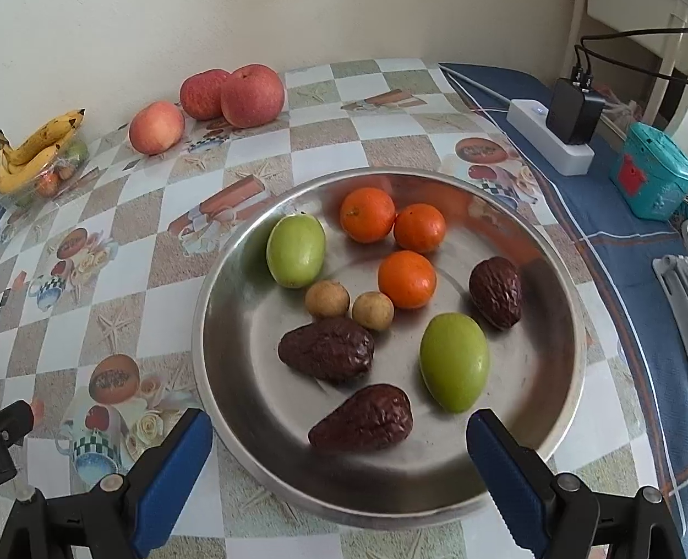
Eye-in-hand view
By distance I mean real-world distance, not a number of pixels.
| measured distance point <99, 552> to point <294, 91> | 48.6 cm. |
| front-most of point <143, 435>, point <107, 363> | Point <143, 435>. |
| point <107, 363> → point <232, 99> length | 29.4 cm. |
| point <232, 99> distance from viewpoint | 32.4 cm. |
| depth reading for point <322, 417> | 17.9 cm. |
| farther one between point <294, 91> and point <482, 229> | Point <294, 91>. |
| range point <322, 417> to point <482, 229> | 17.0 cm. |
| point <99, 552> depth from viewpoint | 3.6 cm. |
